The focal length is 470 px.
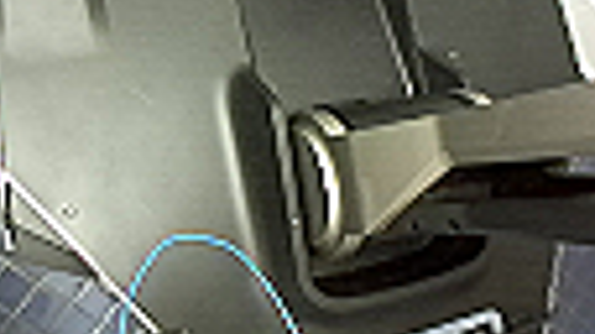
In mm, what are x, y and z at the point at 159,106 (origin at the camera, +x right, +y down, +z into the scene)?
(-121, -52, 397)

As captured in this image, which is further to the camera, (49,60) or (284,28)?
(284,28)

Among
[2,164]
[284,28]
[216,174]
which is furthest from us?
[284,28]

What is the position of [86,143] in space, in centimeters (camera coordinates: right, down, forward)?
(-17.4, -1.9, 36.7)

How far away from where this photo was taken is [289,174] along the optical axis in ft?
1.279

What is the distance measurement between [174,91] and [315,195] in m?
0.155

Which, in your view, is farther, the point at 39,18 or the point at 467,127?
the point at 39,18

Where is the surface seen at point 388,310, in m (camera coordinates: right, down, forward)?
(0.085, 0.136, 0.454)

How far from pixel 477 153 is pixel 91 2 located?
0.332m

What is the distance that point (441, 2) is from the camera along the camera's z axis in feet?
1.770

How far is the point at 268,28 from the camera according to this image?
0.489 metres

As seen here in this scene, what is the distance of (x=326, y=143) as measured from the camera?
1.191 feet

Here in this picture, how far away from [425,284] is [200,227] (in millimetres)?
212

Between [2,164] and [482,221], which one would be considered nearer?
[482,221]

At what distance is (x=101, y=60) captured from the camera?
38.5cm

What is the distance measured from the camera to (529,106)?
23.4 centimetres

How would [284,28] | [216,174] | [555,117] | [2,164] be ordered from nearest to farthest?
[555,117], [2,164], [216,174], [284,28]

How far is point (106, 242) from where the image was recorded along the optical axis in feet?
1.179

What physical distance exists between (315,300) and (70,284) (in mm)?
420

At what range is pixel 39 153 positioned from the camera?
0.352 meters

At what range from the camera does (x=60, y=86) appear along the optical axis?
1.207 feet

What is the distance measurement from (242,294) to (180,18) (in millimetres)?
255

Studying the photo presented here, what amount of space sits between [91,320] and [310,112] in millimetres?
483
